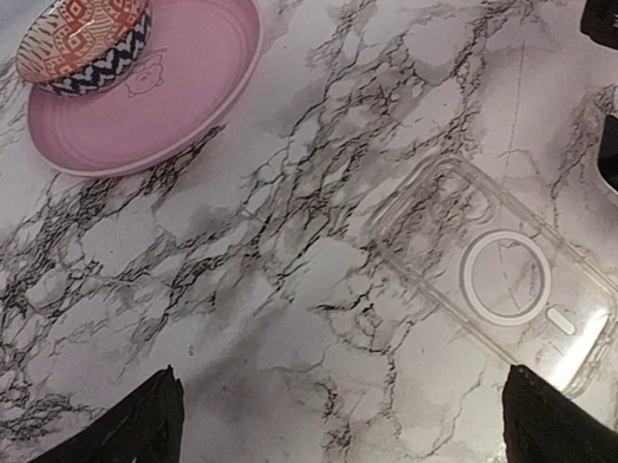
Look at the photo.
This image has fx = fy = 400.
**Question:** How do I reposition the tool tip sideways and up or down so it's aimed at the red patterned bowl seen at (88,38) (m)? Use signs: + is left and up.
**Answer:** [0.214, 0.088]

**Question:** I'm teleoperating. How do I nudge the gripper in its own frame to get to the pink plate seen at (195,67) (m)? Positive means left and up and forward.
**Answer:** [0.108, 0.054, 0.224]

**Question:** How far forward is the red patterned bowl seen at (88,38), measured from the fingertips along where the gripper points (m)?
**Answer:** 0.241

